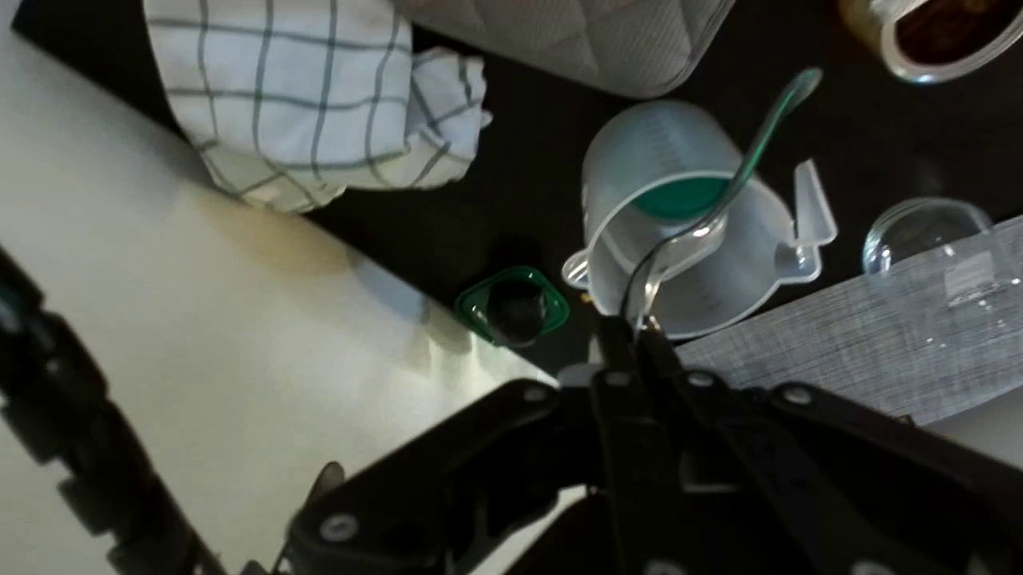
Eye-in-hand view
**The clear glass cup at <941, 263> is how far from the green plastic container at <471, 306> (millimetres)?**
424 mm.

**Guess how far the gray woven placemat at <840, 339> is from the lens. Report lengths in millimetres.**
599 mm.

